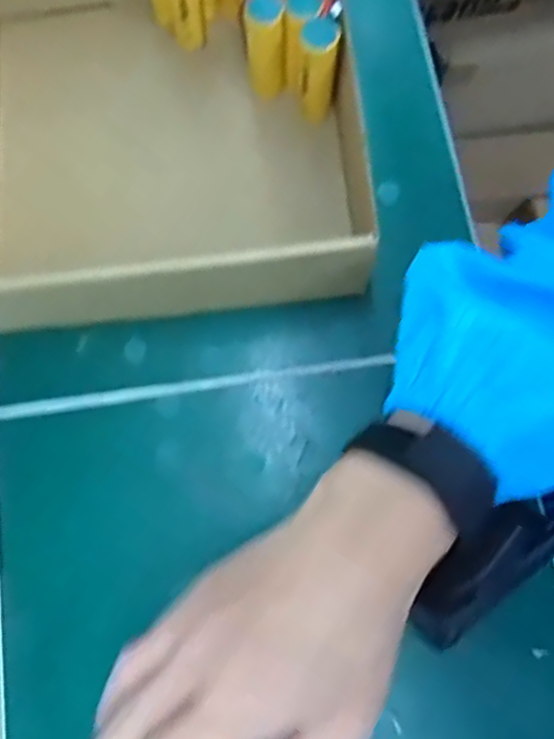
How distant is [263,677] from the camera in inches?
10.35

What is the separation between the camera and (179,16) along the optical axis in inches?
17.24

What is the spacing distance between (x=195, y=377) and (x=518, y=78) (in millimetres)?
654

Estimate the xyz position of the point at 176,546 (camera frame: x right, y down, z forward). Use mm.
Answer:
(-60, 101, 413)

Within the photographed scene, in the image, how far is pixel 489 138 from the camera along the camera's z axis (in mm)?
953

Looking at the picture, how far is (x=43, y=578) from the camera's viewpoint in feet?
1.304

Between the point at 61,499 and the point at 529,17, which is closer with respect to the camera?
the point at 61,499

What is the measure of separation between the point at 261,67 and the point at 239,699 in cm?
36.2

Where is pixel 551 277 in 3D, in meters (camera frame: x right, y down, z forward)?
(0.111, -0.039, 0.305)

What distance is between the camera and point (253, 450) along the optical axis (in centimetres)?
42.2

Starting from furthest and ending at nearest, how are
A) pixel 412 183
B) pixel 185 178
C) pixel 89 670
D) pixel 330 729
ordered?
pixel 185 178 > pixel 412 183 > pixel 89 670 > pixel 330 729

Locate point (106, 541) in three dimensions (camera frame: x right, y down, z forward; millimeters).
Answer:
(-100, 98, 408)

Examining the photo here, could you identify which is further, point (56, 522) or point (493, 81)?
point (493, 81)

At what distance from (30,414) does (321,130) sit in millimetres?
249

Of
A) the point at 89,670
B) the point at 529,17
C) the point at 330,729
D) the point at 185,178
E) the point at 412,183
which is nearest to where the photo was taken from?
the point at 330,729

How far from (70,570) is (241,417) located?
0.131 m

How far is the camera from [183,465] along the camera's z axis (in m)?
0.417

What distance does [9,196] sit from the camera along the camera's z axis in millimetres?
509

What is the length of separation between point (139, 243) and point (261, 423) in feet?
0.629

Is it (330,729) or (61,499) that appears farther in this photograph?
(61,499)

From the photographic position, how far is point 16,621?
15.29 inches

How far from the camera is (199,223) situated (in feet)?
1.666
